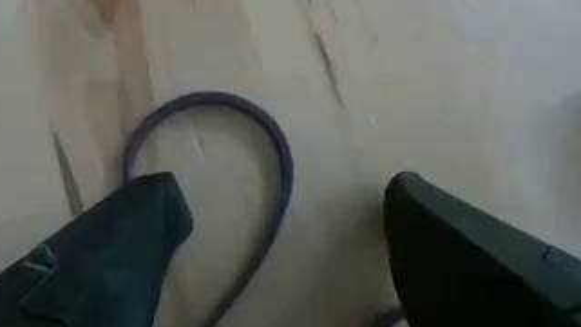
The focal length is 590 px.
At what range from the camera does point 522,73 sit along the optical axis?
3.97 inches

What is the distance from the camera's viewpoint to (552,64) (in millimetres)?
102

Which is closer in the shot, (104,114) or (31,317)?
(31,317)

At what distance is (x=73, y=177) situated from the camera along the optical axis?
0.082 meters

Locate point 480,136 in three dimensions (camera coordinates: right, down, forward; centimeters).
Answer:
(3.0, -0.5, 9.7)

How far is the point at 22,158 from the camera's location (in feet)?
0.265

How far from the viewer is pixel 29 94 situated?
0.083 metres

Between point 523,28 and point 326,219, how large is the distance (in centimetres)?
4.9

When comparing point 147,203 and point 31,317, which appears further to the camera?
point 147,203

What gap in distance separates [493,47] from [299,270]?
0.050m

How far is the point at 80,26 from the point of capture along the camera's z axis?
3.42 inches

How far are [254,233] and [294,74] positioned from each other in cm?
2.6

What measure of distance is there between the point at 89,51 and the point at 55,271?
0.036m

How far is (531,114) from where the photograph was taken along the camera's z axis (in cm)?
9.9

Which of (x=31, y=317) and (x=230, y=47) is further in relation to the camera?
(x=230, y=47)

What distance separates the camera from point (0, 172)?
8.0 cm

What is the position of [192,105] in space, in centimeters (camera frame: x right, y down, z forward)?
(-1.5, -0.9, 8.8)

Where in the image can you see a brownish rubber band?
(230,170)
